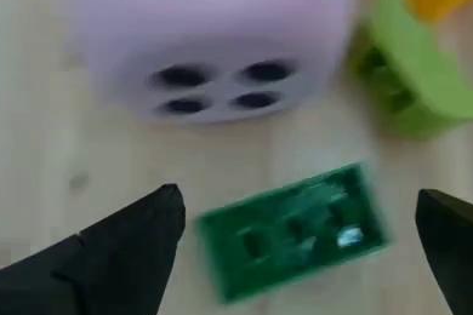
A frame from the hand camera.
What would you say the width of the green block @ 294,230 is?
Approximately 31 millimeters
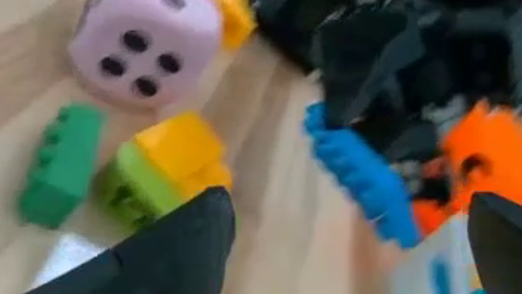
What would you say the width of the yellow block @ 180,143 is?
Approximately 39 millimeters
